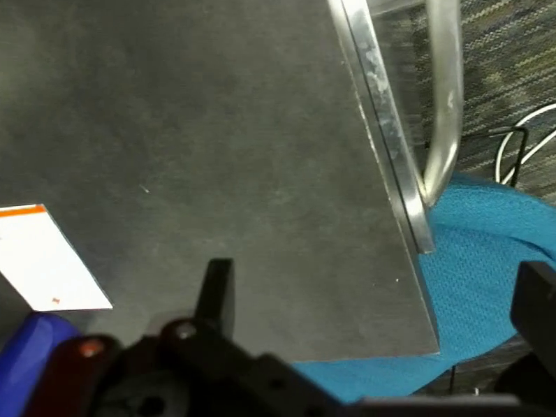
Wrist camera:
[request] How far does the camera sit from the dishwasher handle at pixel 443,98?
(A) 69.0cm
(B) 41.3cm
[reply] (B) 41.3cm
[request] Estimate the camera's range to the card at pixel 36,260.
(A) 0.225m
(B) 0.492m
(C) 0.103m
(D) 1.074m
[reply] (B) 0.492m
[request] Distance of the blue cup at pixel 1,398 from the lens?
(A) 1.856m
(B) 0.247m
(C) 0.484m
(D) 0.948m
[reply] (C) 0.484m
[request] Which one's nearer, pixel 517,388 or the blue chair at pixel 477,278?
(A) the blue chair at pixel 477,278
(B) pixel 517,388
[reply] (A) the blue chair at pixel 477,278
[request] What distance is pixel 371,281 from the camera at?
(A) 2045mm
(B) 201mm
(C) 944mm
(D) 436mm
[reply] (D) 436mm
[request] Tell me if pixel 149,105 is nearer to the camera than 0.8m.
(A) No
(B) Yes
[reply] (B) Yes
